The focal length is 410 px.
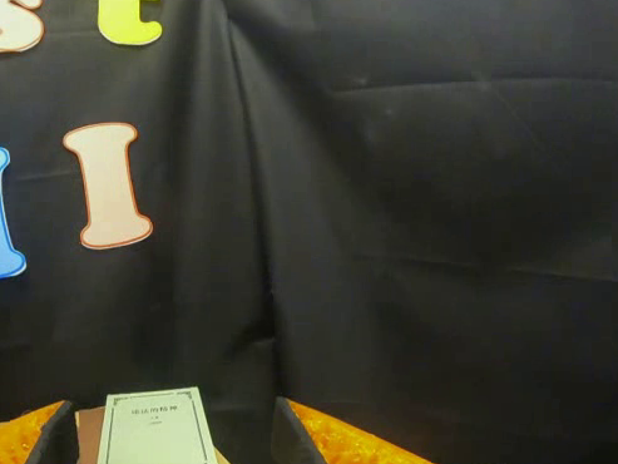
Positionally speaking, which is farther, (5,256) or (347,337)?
(347,337)

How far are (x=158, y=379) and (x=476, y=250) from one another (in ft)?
2.360

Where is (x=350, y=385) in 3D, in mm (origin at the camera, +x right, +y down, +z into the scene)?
(111, 370, 817)

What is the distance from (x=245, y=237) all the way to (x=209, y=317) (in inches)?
8.40

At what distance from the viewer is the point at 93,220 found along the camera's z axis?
69.8 cm

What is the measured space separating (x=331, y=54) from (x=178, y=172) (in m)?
0.437

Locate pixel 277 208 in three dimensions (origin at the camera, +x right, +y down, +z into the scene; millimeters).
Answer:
(-63, -53, 813)

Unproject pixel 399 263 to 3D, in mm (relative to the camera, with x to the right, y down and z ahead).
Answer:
(181, 68, 773)

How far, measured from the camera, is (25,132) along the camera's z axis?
0.609 metres

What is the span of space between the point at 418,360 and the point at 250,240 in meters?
0.459

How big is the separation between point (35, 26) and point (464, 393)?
48.67 inches

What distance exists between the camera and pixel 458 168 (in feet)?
2.301

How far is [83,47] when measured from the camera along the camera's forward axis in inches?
26.68

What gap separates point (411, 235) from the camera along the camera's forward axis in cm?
75.6

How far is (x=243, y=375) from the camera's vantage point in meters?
0.872

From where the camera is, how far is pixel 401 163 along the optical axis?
2.452 feet

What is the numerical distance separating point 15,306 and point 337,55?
0.871 meters

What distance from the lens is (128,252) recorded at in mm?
741

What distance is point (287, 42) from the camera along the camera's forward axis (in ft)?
2.613

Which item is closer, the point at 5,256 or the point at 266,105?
the point at 5,256
